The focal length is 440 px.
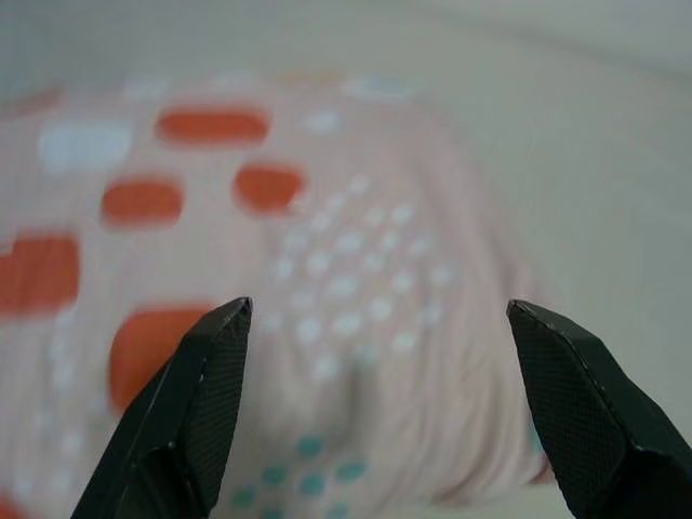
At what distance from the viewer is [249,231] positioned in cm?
24.9

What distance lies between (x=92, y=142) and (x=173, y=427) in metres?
0.26

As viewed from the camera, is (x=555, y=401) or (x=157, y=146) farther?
(x=157, y=146)

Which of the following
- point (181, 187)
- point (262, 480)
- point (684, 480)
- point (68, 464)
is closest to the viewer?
point (684, 480)

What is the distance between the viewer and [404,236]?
0.27 m

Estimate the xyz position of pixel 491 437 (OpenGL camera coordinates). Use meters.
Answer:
(0.084, -0.109, -0.249)

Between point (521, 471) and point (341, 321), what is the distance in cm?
13.9

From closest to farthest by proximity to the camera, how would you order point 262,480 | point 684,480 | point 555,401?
point 684,480 < point 555,401 < point 262,480

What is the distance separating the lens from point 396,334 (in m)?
0.24

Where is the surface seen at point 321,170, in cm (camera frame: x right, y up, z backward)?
(-1.6, 5.1, -28.3)

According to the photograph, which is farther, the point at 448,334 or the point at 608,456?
the point at 448,334

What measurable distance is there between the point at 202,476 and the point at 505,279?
23.0cm

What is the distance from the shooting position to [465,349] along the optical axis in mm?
252

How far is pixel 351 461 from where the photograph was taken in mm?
237

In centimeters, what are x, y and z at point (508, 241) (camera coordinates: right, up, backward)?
(10.5, 0.5, -28.1)

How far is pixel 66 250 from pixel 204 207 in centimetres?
7.4

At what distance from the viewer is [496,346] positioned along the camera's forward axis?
0.840 ft

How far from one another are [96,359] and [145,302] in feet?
0.11

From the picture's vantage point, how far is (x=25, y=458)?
0.19 metres

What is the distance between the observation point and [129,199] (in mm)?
247

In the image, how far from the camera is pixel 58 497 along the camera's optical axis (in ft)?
0.64

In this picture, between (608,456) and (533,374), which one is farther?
(533,374)
